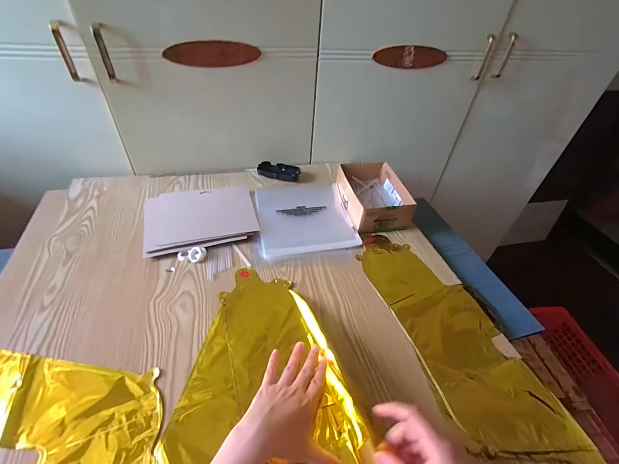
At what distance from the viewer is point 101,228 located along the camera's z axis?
2.042ft

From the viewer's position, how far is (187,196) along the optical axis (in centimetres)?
69.2

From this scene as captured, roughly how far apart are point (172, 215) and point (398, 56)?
2.148 ft

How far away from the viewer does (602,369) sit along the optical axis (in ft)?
2.544

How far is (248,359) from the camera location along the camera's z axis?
43.8 cm

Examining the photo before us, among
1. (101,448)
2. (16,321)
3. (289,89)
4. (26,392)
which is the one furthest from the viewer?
(289,89)

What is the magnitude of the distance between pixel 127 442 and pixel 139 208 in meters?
0.472

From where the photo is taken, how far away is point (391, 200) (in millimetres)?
713

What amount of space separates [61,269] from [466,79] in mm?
1052

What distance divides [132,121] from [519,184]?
1575 mm

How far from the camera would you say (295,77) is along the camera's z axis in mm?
730

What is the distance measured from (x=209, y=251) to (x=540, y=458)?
58.2 cm

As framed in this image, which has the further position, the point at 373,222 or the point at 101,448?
the point at 373,222

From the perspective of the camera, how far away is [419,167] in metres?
1.018

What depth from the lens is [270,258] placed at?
1.931ft

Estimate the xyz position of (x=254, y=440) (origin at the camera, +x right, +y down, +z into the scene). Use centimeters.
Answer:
(-5.8, 21.9, 31.3)

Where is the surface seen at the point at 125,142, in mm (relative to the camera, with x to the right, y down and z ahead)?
(-434, -211, 710)

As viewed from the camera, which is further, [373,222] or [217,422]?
[373,222]

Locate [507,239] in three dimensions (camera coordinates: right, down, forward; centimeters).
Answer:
(137.2, 5.0, 208.7)

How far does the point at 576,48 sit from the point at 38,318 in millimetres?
1637

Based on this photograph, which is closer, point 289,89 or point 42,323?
point 42,323

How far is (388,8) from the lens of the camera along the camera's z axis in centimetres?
83.5

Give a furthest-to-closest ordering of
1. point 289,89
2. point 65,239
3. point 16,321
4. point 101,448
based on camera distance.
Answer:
point 289,89 → point 65,239 → point 16,321 → point 101,448
